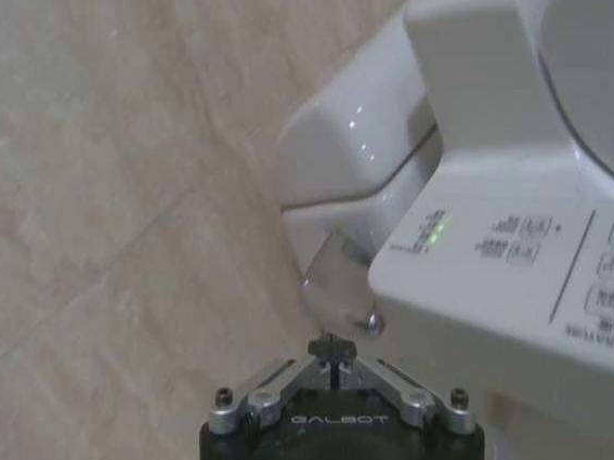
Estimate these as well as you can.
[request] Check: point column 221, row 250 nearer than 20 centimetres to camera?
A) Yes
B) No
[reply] B)
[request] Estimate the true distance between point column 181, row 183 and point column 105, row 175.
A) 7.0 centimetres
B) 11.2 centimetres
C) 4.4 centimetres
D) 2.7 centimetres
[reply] A)
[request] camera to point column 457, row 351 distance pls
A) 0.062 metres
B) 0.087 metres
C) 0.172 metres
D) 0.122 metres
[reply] C)
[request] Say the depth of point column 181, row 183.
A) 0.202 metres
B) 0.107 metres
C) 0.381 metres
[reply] C)
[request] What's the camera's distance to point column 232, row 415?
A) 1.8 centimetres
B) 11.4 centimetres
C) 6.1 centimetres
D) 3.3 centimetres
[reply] B)
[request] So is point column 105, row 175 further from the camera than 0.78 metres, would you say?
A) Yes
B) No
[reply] B)
